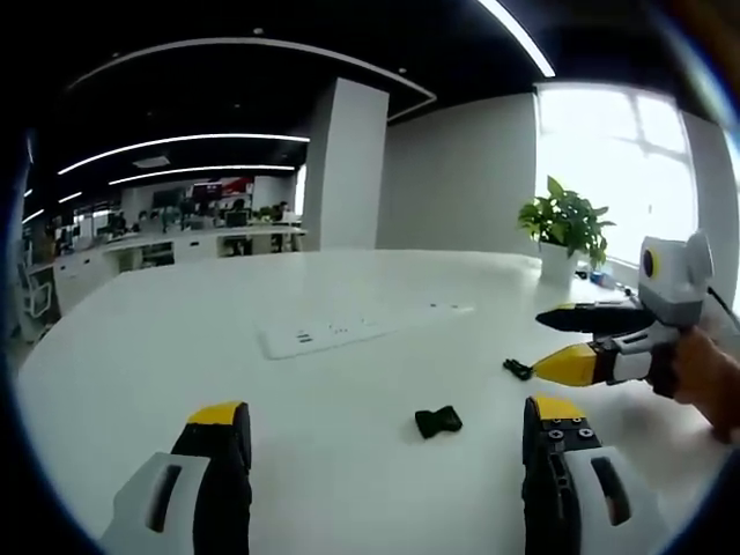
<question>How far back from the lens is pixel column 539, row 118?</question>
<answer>Approx. 1.627 metres.</answer>
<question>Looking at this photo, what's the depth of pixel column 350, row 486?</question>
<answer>Approx. 0.097 metres.</answer>
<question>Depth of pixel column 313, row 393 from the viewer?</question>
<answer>Approx. 0.168 metres.</answer>
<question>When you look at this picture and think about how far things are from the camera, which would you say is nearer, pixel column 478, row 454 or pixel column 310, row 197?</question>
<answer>Pixel column 478, row 454.</answer>
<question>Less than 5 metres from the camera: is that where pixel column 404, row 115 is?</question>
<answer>Yes.</answer>
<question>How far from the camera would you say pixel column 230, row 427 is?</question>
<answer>Approx. 0.071 metres.</answer>
